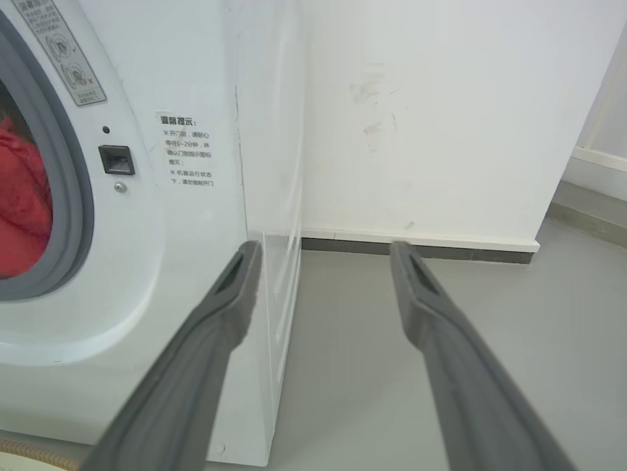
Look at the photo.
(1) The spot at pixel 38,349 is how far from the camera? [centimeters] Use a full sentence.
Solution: Measured from the camera, the spot at pixel 38,349 is 38.0 cm away.
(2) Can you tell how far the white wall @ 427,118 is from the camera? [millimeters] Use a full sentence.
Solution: In this image, the depth of the white wall @ 427,118 is roughly 778 mm.
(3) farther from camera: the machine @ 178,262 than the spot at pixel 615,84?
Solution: No.
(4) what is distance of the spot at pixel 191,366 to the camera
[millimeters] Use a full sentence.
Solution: The spot at pixel 191,366 is at a depth of 70 mm.
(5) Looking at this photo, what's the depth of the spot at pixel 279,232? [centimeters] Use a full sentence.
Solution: The spot at pixel 279,232 sits 41.9 cm from the camera.
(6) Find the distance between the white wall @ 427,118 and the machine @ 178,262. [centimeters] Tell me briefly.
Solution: Straight-line distance, the white wall @ 427,118 to the machine @ 178,262: 71.0 cm.
